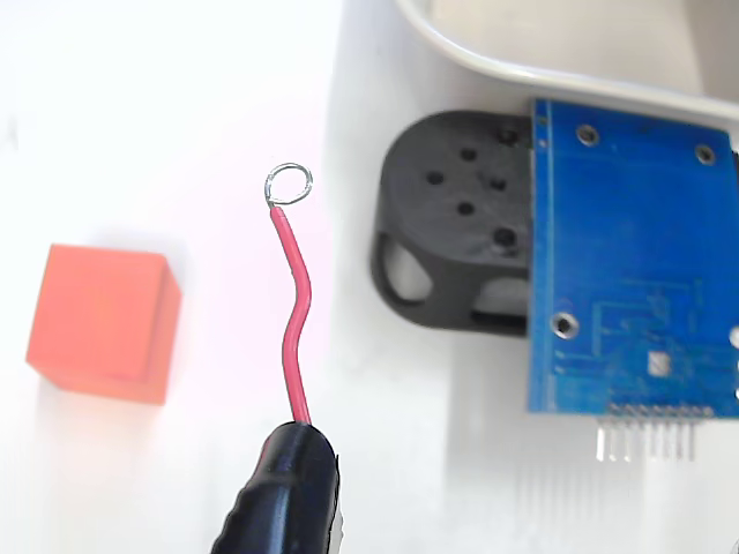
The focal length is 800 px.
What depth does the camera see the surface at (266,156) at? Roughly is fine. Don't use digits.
Fourteen inches
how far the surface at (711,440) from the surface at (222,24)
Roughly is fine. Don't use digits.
Twelve inches
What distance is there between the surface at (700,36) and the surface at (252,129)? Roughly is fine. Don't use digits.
Ten inches
